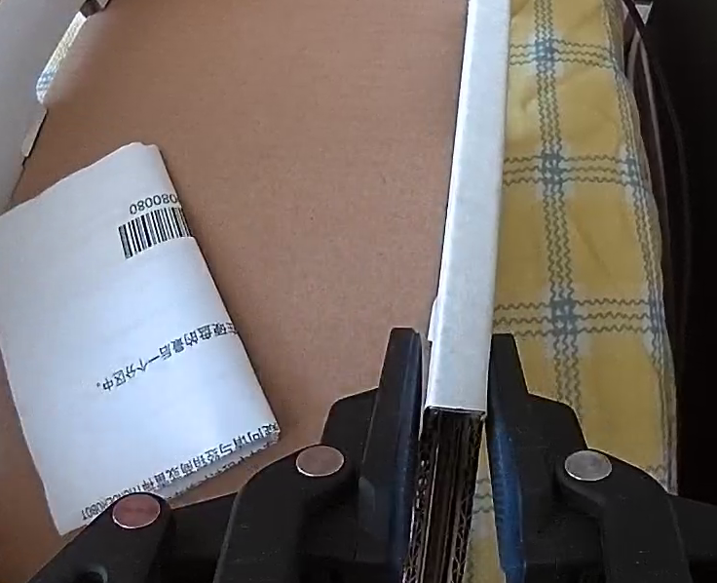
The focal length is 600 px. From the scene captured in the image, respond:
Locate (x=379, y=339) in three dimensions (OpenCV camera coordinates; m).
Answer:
(0.006, 0.013, 0.163)

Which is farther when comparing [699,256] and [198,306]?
[699,256]

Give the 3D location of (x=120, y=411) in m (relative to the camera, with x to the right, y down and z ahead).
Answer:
(-0.066, 0.035, 0.154)

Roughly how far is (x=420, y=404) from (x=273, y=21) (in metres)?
0.16

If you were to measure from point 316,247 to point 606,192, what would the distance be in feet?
0.29

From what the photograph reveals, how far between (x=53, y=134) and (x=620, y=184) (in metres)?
0.20

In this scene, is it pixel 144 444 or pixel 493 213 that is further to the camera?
pixel 144 444

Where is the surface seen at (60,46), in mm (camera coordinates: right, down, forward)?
(-133, -98, 221)

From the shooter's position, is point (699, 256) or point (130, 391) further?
point (699, 256)

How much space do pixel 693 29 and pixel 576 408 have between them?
165 mm

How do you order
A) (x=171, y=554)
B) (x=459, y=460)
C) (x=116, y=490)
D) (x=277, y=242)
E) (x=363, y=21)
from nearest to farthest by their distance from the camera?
(x=171, y=554)
(x=459, y=460)
(x=116, y=490)
(x=277, y=242)
(x=363, y=21)

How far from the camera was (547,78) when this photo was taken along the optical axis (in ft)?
0.60

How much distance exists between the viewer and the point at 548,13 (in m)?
0.19

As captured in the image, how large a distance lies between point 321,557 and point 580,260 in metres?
0.12

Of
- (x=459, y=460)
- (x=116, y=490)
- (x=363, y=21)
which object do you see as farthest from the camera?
(x=363, y=21)

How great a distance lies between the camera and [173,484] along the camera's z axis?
0.15 meters

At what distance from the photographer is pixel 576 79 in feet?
0.60

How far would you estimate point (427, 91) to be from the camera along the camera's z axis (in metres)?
0.19

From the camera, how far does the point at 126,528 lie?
0.248 ft

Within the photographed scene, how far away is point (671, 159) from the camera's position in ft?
0.71

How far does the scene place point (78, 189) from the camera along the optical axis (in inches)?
7.19

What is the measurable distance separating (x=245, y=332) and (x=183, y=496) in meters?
0.05

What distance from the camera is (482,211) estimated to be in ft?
0.34
